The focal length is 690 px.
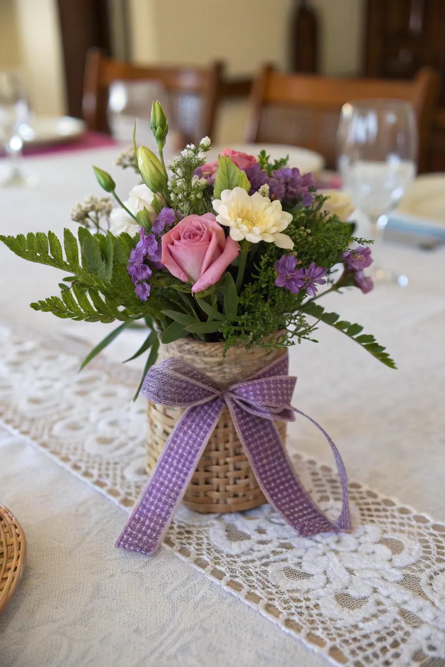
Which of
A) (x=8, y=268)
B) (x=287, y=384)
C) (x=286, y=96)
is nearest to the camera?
(x=287, y=384)

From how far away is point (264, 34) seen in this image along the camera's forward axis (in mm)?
3602

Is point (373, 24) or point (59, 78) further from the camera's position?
point (373, 24)

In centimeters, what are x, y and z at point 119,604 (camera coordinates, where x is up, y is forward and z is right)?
(-18, 46, -7)

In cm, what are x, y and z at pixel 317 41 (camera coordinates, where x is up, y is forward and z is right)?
(165, 389, 54)

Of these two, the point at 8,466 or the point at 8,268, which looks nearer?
the point at 8,466

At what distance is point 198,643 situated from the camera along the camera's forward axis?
430 mm

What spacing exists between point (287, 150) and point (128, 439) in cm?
86

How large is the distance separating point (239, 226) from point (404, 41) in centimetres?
405

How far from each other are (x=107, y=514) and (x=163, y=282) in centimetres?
20

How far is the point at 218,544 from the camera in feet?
1.70

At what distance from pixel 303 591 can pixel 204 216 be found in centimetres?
26

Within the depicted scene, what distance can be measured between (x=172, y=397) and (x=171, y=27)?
2.92m

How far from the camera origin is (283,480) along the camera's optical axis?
541 mm

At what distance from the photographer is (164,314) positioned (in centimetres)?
52

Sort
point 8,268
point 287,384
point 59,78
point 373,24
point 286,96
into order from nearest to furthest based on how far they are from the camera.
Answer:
point 287,384 < point 8,268 < point 286,96 < point 59,78 < point 373,24

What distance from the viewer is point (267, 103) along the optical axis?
5.71ft

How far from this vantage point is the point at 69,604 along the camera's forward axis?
463 mm

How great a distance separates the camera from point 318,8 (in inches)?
152

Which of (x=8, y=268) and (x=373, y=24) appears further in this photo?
(x=373, y=24)

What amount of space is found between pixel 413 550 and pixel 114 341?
0.49m

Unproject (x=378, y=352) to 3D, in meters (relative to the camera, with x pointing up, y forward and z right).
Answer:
(-0.01, 0.53, 0.12)

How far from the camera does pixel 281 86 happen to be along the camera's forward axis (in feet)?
5.60
